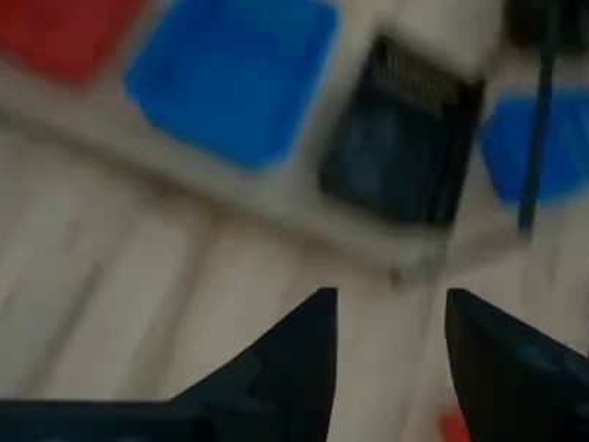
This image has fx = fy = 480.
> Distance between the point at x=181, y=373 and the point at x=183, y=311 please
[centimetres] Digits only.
4.6
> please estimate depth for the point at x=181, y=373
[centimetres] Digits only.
36.8
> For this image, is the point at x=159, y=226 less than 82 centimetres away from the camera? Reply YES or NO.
YES.
